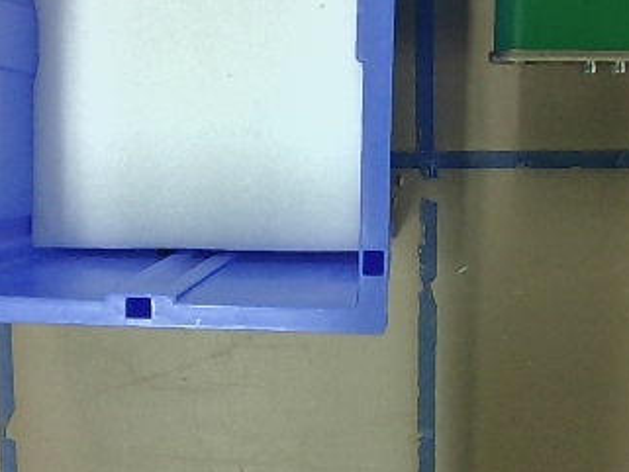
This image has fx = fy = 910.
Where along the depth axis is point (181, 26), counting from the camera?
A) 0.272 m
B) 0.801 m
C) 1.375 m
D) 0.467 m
D) 0.467 m
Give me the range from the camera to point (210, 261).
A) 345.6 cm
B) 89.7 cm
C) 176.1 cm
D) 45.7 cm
D) 45.7 cm
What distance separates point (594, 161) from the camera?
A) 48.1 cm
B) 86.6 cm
A) 48.1 cm
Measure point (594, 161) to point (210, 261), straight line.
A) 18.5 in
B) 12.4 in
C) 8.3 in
C) 8.3 in
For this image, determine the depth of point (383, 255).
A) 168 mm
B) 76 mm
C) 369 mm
C) 369 mm
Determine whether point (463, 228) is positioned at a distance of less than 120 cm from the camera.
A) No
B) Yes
B) Yes
